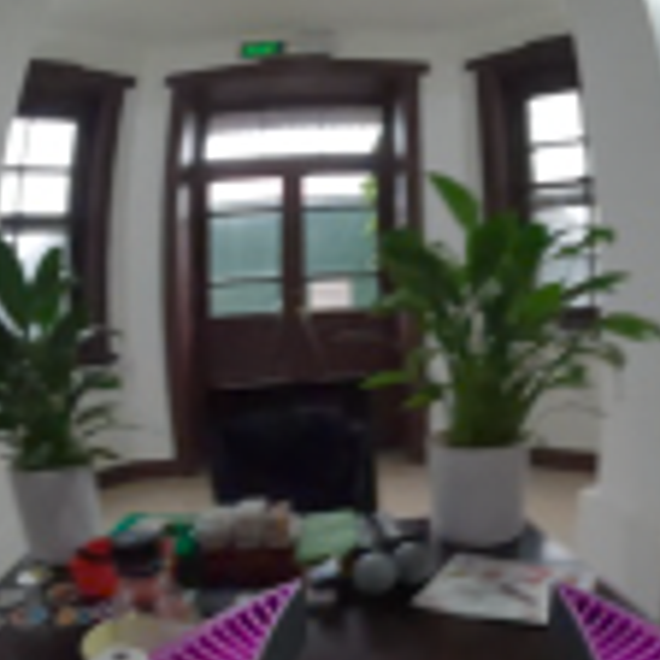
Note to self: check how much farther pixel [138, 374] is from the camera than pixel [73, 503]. Approx. 9.2 feet
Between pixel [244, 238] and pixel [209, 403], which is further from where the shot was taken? Pixel [244, 238]
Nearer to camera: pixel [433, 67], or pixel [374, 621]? Pixel [374, 621]
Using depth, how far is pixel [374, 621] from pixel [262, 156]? Approx. 12.3 feet
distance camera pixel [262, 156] Approx. 12.6 feet
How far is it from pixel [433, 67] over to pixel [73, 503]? Approx. 12.3 feet
